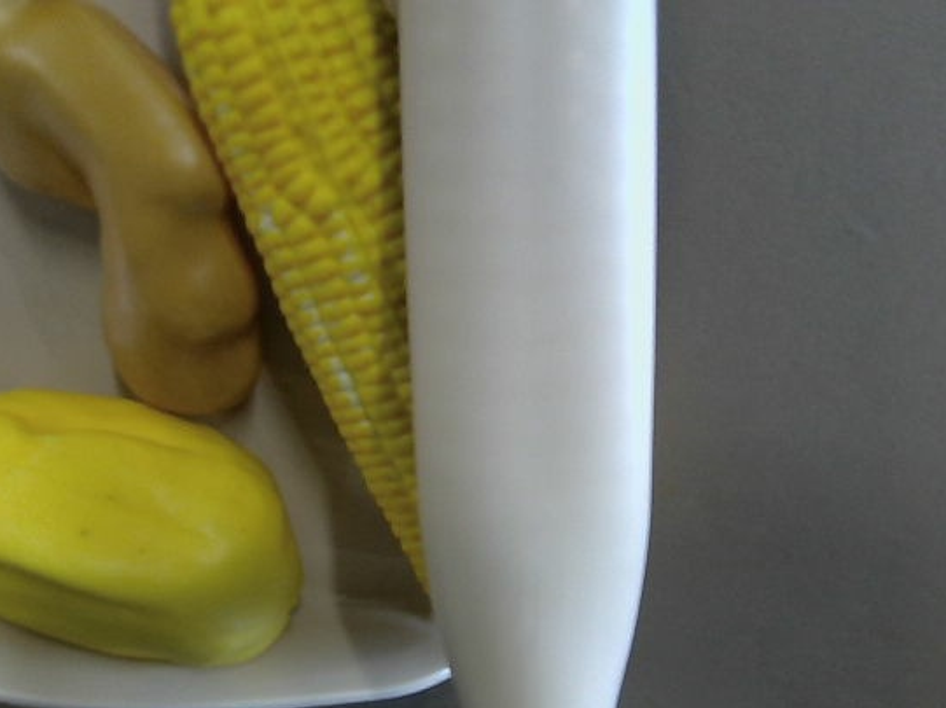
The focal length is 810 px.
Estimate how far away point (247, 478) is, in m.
0.192
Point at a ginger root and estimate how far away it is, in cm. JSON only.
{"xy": [163, 228], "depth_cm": 16.6}
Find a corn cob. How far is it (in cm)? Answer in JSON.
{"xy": [319, 264], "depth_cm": 13.8}
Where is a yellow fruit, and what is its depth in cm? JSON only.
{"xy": [100, 523], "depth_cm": 17.6}
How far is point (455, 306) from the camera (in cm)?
11.1
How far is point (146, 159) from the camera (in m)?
0.159
